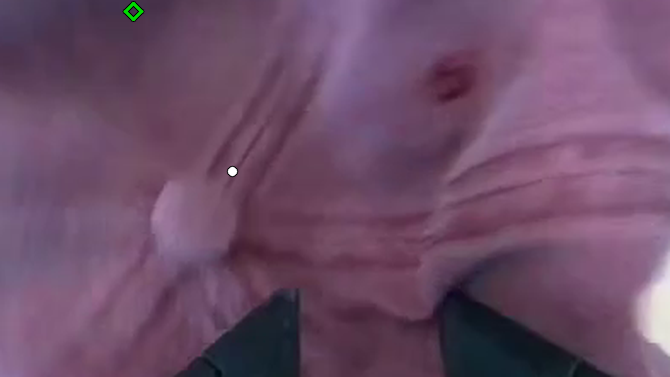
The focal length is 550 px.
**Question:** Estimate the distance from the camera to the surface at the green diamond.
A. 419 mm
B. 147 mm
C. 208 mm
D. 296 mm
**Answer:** B. 147 mm

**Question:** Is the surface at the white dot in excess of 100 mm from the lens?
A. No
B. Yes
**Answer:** B. Yes

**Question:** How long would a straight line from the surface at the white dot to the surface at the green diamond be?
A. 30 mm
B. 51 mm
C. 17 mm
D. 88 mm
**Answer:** B. 51 mm

